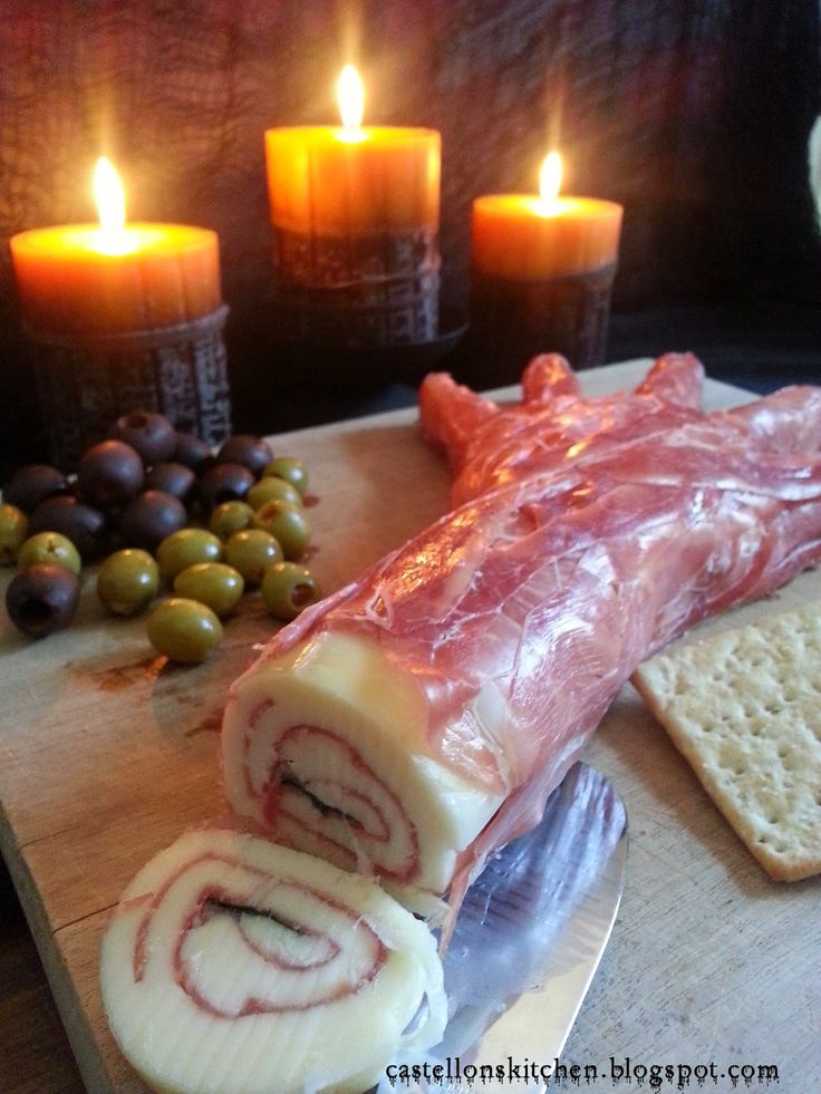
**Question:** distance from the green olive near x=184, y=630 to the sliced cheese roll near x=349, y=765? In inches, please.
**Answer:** I get 3.6 inches.

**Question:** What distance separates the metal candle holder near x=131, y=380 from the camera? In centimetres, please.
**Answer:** About 50.8 centimetres from the camera.

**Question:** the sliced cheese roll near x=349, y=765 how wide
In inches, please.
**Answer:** Looks like 2.5 inches.

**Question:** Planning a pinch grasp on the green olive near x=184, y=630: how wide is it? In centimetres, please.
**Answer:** 1.8 centimetres or so.

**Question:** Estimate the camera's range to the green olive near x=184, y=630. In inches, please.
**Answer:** Close to 15.8 inches.

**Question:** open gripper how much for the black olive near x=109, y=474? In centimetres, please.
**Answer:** Just about 2.1 centimetres.

